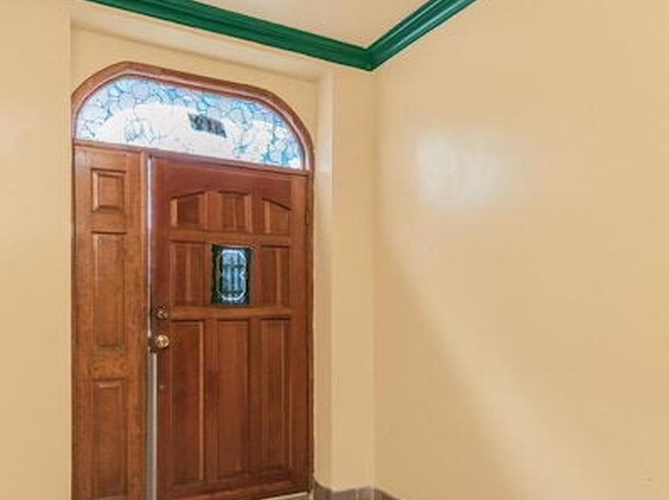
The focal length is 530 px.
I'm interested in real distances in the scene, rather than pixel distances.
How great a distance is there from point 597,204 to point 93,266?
2426mm

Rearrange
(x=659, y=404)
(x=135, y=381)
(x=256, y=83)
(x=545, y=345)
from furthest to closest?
1. (x=256, y=83)
2. (x=135, y=381)
3. (x=545, y=345)
4. (x=659, y=404)

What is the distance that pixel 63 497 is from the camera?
247cm

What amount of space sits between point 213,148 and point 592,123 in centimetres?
207

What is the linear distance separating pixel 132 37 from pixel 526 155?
219cm

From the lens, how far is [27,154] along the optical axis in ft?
8.43

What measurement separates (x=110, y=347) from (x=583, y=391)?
7.62 feet

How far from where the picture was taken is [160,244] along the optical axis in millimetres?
3019

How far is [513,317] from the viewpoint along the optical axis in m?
2.43

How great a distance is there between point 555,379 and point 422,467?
3.42ft

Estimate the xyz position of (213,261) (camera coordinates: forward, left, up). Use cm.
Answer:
(318, 73, -8)

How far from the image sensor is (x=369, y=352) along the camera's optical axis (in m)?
3.37

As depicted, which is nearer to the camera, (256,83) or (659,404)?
(659,404)

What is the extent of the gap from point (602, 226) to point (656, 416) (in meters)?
0.73

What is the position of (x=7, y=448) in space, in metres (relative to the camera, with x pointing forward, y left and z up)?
(2.38, 1.52, -0.93)

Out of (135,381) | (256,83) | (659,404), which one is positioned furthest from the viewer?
(256,83)

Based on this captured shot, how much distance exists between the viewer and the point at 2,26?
2573 millimetres

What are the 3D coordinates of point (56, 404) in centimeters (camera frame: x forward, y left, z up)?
(251, 135, -76)

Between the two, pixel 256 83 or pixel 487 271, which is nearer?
pixel 487 271

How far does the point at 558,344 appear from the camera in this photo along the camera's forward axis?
220cm

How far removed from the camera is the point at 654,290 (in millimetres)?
1887

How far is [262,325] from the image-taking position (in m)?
3.31

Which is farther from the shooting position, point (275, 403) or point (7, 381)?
point (275, 403)
